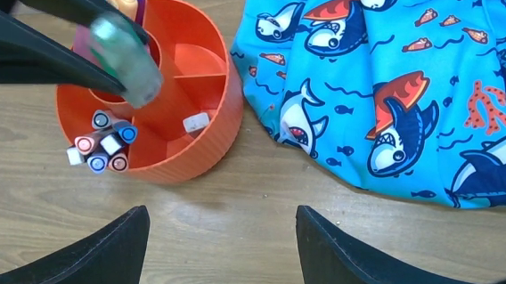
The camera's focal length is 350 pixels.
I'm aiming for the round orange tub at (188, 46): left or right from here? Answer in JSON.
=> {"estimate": "left"}
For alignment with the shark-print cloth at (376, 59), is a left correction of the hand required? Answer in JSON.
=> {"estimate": false}
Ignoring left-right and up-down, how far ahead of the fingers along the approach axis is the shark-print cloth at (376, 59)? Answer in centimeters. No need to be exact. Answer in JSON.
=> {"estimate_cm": 17}
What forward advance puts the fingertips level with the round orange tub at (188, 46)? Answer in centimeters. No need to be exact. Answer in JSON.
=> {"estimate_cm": 24}
